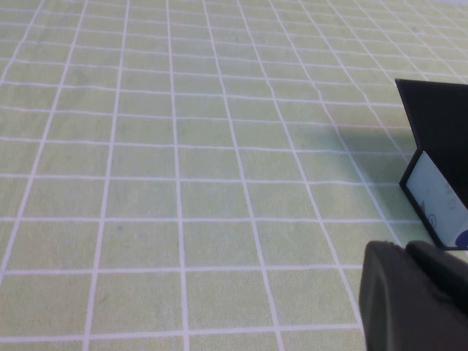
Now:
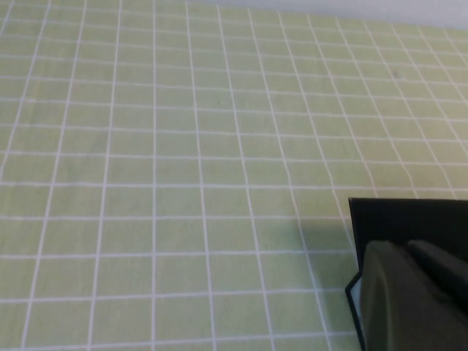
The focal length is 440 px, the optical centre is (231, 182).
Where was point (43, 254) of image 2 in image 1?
[48, 139]
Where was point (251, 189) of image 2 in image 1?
[279, 101]
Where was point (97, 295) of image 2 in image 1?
[112, 175]
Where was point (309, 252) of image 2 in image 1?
[352, 153]
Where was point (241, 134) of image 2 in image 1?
[263, 62]
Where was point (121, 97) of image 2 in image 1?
[133, 29]
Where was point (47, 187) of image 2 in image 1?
[55, 88]
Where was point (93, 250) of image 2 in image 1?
[107, 139]
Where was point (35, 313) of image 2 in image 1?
[37, 187]
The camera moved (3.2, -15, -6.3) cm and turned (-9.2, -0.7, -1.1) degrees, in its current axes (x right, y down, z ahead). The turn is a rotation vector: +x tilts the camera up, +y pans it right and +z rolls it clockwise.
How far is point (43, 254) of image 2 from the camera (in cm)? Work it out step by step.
Same point in image 1: (48, 139)
Lens distortion: small
With the camera's turn undone = (48, 139) rotated by (9.2, 0.7, 1.1) degrees = (50, 63)
Disparity in y = 63 - 254 = -191 px
Pixels from centre = 63 - 182 = -119 px
Depth = (focal length * move down - pixels from centre * move ahead) / disparity = (440 * (-15) - (-119) * (-6.3)) / (-191) = (-6600 - 749.7) / (-191) = -7349.7 / (-191) = 38.5 cm
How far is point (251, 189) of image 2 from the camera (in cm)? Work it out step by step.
Same point in image 1: (279, 101)
Lens distortion: small
With the camera's turn undone = (279, 101) rotated by (9.2, 0.7, 1.1) degrees = (289, 26)
Disparity in y = 26 - 189 = -163 px
Pixels from centre = 26 - 182 = -156 px
Depth = (focal length * move down - pixels from centre * move ahead) / disparity = (440 * (-15) - (-156) * (-6.3)) / (-163) = (-6600 - 982.8) / (-163) = -7582.8 / (-163) = 46.5 cm
